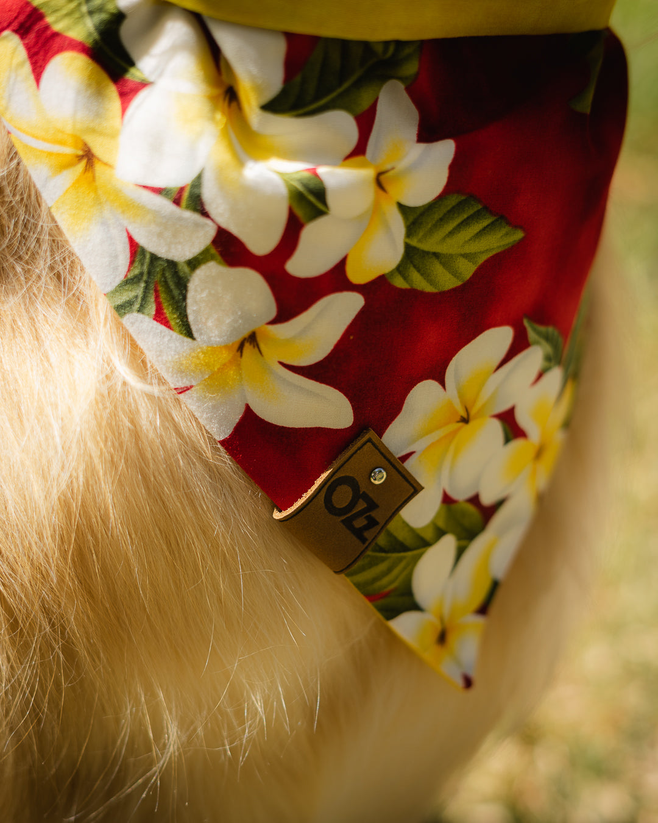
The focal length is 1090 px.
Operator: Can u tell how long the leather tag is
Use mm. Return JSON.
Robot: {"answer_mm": 30}
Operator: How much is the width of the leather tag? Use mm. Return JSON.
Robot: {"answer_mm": 20}
